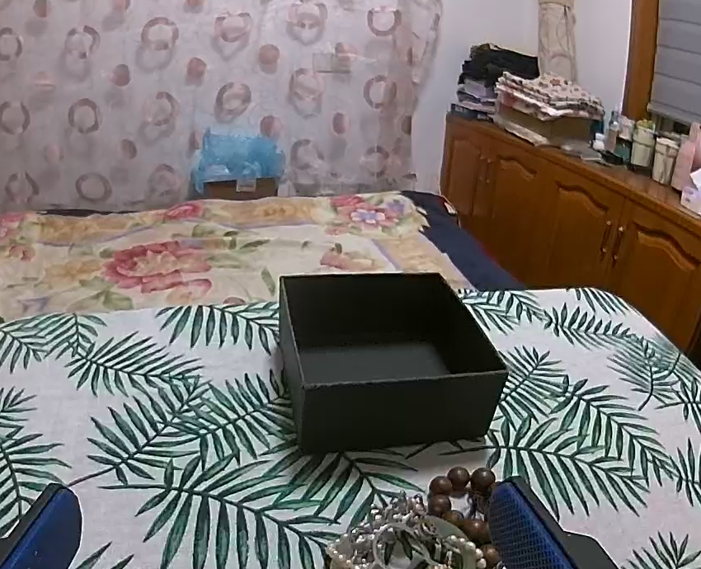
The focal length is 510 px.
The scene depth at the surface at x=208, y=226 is 4.5 ft.
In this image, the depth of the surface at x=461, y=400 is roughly 1.0 ft.
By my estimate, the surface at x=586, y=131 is 5.8 ft from the camera.
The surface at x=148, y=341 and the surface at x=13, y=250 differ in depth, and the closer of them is the surface at x=148, y=341.
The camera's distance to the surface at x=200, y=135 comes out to 6.7 ft.
